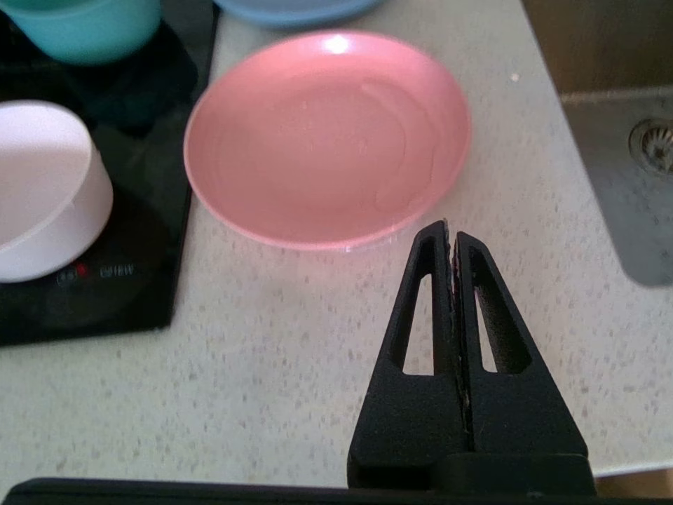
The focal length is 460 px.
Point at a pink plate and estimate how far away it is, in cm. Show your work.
Location: (327, 137)
Opposite edges: (195, 193), (459, 88)
Size in pixels = sqrt((459 - 195)**2 + (193 - 88)**2) = 284 px
Real size ~ 20.5 cm
Distance = focal length * real size / size in pixels = 460 * 20.5 / 284 = 33.2 cm
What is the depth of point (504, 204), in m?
0.322
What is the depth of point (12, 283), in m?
0.299
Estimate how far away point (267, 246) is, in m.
0.313
